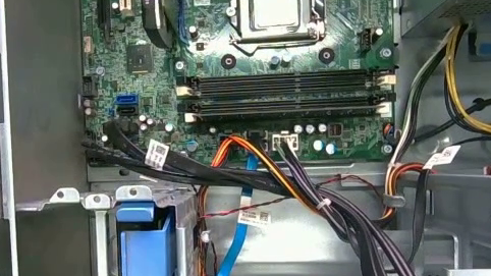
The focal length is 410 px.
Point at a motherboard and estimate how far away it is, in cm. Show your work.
Position in the image: (259, 40)
Endpoints: (82, 50), (394, 50)
Span in pixels = 394 − 82 = 312 px
Actual span ≈ 24.5 cm
Depth = focal length × actual span ÷ span in pixels = 410 × 24.5 ÷ 312 = 32.2 cm
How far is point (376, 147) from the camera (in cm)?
30.9
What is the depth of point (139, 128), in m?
0.329
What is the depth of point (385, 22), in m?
0.304
